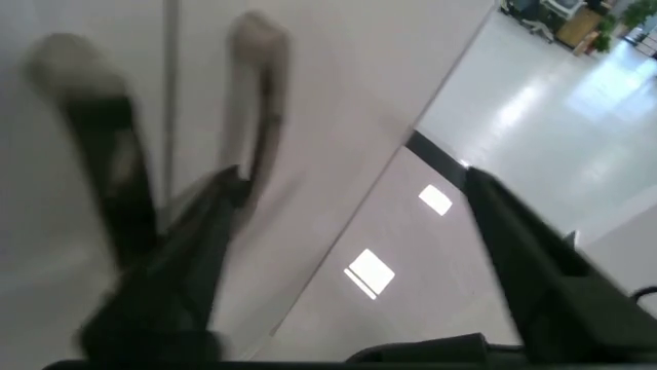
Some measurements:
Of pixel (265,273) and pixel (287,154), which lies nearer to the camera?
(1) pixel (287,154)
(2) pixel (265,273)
(1) pixel (287,154)
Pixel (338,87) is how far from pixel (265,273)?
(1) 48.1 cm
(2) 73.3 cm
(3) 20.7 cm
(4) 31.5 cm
(3) 20.7 cm
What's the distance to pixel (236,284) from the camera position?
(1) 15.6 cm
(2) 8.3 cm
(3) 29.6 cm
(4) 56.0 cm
(3) 29.6 cm
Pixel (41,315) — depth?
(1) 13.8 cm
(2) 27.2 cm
(1) 13.8 cm
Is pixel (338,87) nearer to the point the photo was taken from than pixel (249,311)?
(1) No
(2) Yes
(2) Yes
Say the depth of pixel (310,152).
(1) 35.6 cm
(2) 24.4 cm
(2) 24.4 cm
